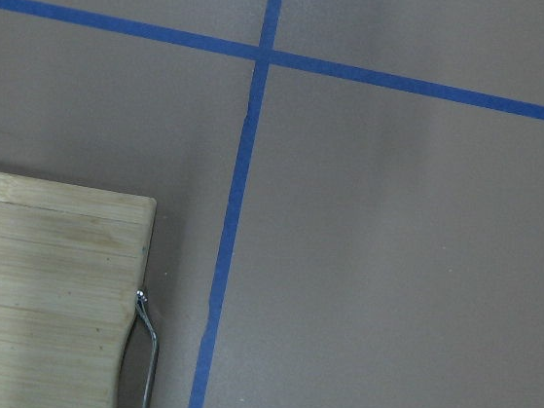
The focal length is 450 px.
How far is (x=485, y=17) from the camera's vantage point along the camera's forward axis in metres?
0.341

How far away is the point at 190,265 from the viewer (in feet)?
1.073

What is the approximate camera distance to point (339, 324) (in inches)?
13.17

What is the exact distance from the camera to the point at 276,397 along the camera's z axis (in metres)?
0.331

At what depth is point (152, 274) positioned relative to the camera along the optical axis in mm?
325

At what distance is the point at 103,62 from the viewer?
1.057ft

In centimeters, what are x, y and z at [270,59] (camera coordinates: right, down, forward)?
(-0.1, -10.7, 33.0)

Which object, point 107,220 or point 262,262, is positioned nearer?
point 107,220

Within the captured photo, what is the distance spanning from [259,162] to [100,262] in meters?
0.130

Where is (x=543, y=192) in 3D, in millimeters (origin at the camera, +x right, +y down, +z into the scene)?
(209, -9, 345)

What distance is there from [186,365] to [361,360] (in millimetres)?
128

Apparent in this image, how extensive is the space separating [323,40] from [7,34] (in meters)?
0.227

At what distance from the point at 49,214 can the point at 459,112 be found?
30.5 cm

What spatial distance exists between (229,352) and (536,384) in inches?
9.30

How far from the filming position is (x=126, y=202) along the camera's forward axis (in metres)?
0.308

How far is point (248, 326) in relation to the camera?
330 millimetres

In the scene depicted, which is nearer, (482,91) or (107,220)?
(107,220)

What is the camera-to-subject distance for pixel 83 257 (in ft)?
1.002

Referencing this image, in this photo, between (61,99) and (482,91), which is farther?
(482,91)

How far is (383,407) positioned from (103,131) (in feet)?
0.944

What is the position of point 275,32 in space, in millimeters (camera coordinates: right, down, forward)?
(3, -127, 331)
